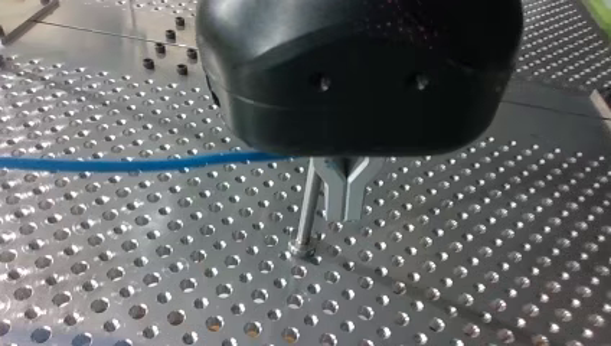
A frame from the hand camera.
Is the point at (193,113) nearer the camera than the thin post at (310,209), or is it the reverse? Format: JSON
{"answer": "thin post at (310,209)"}
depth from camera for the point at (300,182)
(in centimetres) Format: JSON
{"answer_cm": 31.3}
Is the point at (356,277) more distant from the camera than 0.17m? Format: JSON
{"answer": true}
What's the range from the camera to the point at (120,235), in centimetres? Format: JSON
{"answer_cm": 26.0}
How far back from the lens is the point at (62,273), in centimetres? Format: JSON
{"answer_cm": 23.8}
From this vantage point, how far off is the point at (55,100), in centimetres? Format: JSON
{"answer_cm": 34.5}
